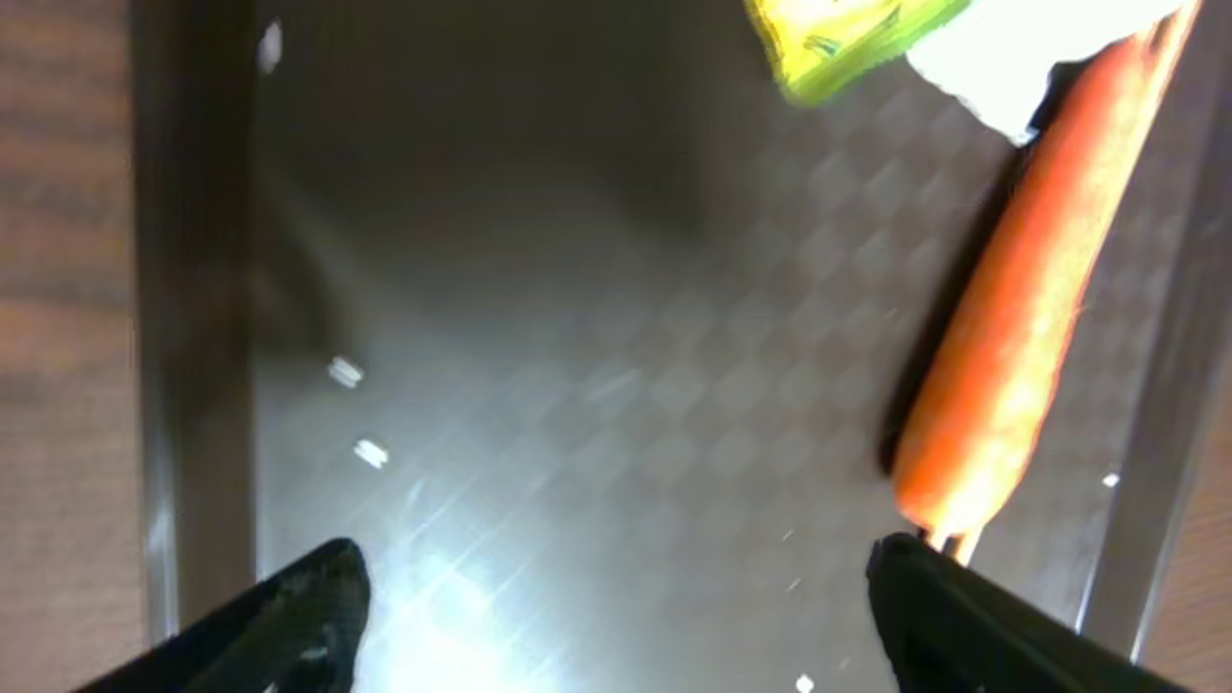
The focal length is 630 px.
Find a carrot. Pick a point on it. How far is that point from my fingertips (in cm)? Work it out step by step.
Where the fingertips would meet: pixel (614, 568), depth ≈ 9.5 cm
Carrot: pixel (990, 384), depth ≈ 16.0 cm
Forward = object depth - fingertip depth = 16.0 - 9.5 = 6.5 cm
Right of the fingertips ≈ 9.6 cm
Down from the fingertips ≈ -2.4 cm
Distance = sqrt(forward^2 + right^2 + down^2) = sqrt(6.5^2 + 9.6^2 + (-2.4)^2) = 11.8 cm
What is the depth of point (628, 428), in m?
0.15
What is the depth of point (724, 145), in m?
0.14
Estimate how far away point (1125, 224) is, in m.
0.20
